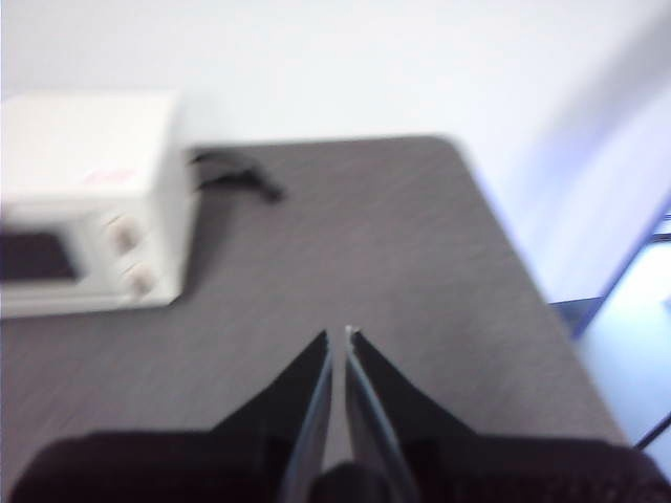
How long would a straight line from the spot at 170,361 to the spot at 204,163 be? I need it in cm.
41.3
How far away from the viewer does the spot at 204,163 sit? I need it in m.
0.868
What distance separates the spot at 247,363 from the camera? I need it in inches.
23.1
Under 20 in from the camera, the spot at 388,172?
Nope.
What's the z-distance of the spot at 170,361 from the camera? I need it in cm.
58.2
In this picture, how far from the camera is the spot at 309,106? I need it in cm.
89.3
